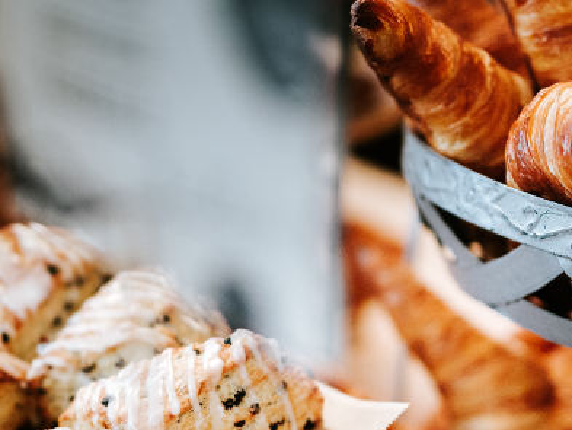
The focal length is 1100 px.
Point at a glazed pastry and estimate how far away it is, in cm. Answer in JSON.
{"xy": [204, 411], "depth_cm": 46.1}
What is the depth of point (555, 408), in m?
0.59
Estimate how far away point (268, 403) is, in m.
0.47
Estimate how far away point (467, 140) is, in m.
0.48
